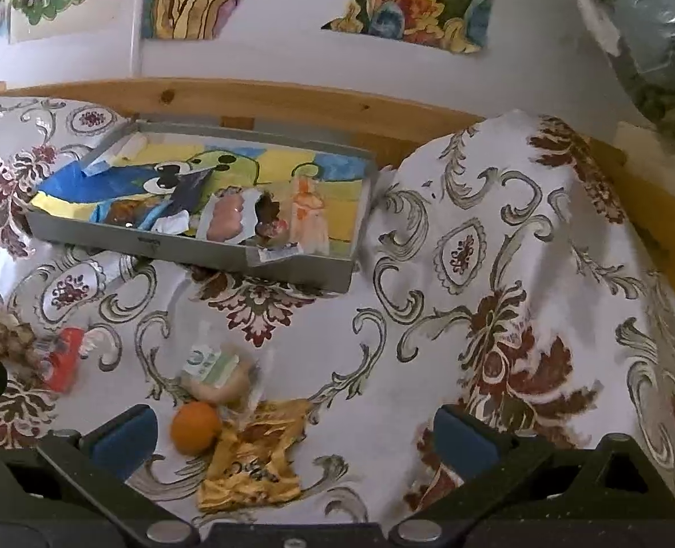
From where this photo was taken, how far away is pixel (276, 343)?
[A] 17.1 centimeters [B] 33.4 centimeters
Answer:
[B]
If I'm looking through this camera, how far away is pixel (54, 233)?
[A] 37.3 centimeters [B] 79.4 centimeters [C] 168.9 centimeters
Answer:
[A]
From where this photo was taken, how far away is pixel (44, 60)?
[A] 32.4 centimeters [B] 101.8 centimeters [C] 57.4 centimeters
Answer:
[C]
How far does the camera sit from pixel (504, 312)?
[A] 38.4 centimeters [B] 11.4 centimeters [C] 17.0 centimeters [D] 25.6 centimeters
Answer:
[D]
